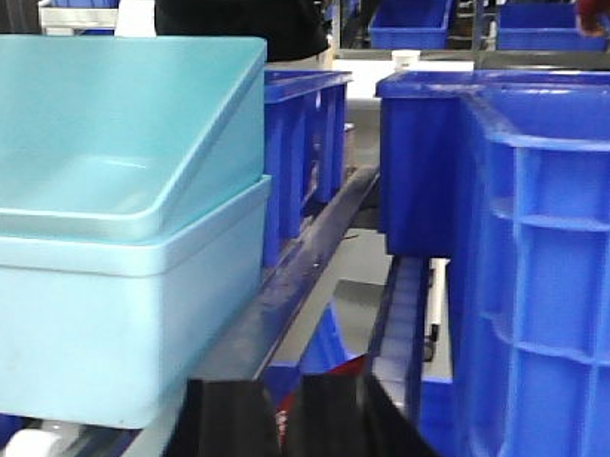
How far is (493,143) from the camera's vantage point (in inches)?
11.51

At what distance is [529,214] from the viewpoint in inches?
11.17

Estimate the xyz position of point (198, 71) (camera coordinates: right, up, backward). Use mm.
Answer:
(-81, 119, -556)

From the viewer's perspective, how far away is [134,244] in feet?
1.18

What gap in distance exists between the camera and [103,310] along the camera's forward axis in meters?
0.37

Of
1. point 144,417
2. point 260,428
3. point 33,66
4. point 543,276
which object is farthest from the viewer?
point 33,66

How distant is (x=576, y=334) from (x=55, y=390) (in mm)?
259

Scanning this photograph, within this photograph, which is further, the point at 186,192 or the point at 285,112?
the point at 285,112

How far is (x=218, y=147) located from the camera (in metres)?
0.44

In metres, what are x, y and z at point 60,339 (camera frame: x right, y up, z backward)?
(-0.126, -0.057, -0.375)

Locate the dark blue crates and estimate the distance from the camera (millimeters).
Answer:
(603, 300), 278 millimeters

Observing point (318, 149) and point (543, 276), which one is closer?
point (543, 276)

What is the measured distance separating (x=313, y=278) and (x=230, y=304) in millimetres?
128

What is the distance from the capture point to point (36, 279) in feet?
1.20

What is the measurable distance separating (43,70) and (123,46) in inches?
2.74

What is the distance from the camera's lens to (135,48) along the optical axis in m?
0.56

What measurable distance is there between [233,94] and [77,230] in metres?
0.14

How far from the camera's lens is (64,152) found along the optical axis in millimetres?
594
